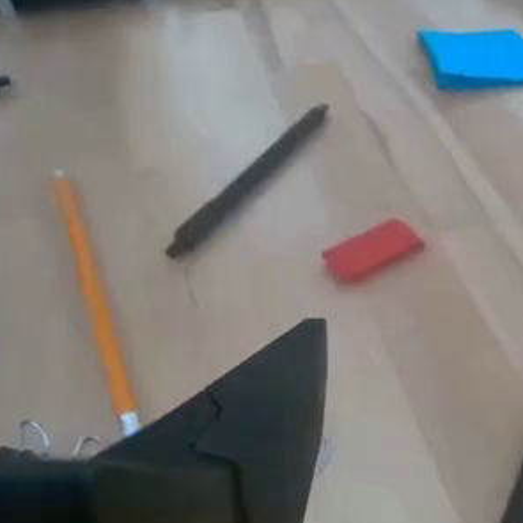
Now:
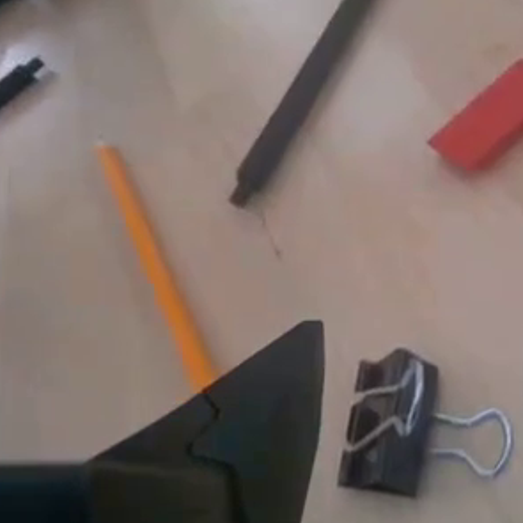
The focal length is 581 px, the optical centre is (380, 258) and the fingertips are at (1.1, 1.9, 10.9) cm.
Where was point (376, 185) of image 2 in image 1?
[277, 271]
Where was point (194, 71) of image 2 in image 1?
[150, 142]
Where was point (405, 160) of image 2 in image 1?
[301, 260]
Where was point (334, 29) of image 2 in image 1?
[273, 151]
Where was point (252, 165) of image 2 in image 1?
[188, 231]
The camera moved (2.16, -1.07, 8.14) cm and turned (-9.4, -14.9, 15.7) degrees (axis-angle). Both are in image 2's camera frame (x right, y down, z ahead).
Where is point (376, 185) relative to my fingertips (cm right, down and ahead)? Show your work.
In image 1: (277, 271)
Lens distortion: small
With the camera's turn undone = (277, 271) rotated by (9.4, 14.9, -15.7) degrees = (422, 183)
Parallax in x = 422 - 376 = 46 px
Pixels from centre = 422 - 380 = 42 px
Depth = (focal length · move right - pixels from centre · move ahead) / parallax = (581 · 2.16 - 42 · 8.14) / 46 = (1254.96 - 341.88) / 46 = 913.08 / 46 = 19.8 cm
Right of the camera = (x - centre x) · depth / focal length = (376 - 380) · 19.8 / 581 = -0.1 cm
Down from the camera = (y - centre y) · depth / focal length = (185 - 258) · 19.8 / 581 = -2.5 cm
Offset = (right, down, depth) - fingertips = (-0.1, -2.5, 19.8) - (1.1, 1.9, 10.9) = (-1.2, -4.4, 8.9) cm
Between the fingers? no
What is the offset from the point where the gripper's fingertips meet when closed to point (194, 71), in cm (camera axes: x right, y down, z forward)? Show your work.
In image 1: (150, 142)
Lens distortion: small
With the camera's turn undone = (150, 142) rotated by (9.4, 14.9, -15.7) degrees = (271, 97)
Parallax in x = 271 - 194 = 77 px
Pixels from centre = 271 - 380 = -109 px
Depth = (focal length · move right - pixels from centre · move ahead) / parallax = (581 · 2.16 - (-109) · 8.14) / 77 = (1254.96 - (-887.26)) / 77 = 2142.22 / 77 = 27.8 cm
Right of the camera = (x - centre x) · depth / focal length = (194 - 380) · 27.8 / 581 = -8.9 cm
Down from the camera = (y - centre y) · depth / focal length = (71 - 258) · 27.8 / 581 = -8.9 cm
Offset = (right, down, depth) - fingertips = (-8.9, -8.9, 27.8) - (1.1, 1.9, 10.9) = (-10.0, -10.8, 16.9) cm
Between the fingers? no
